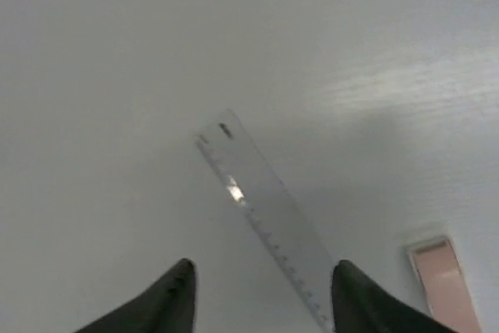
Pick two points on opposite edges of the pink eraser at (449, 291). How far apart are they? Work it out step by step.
True span ≈ 2.4 cm
Endpoints: (426, 300), (466, 286)
Span in the image = √((466 − 426)² + (300 − 286)²) = 42 px
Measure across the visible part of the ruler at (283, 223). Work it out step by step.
True span ≈ 3.5 cm
Endpoints: (260, 240), (303, 210)
Span in the image = √((303 − 260)² + (240 − 210)²) = 52 px
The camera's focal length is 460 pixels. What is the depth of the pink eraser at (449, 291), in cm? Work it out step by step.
Distance = focal length × true span / span in the image = 460 × 2.4 / 42 = 26.3 cm
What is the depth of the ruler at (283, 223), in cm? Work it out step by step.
Distance = focal length × true span / span in the image = 460 × 3.5 / 52 = 31.0 cm
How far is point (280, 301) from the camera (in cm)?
31.7
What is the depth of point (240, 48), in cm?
29.6
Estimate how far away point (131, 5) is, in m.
0.307
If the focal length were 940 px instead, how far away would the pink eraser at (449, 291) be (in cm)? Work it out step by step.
Distance = focal length × true span / span in the image = 940 × 2.4 / 42 = 53.7 cm
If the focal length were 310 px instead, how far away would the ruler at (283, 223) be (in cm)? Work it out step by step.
Distance = focal length × true span / span in the image = 310 × 3.5 / 52 = 20.9 cm
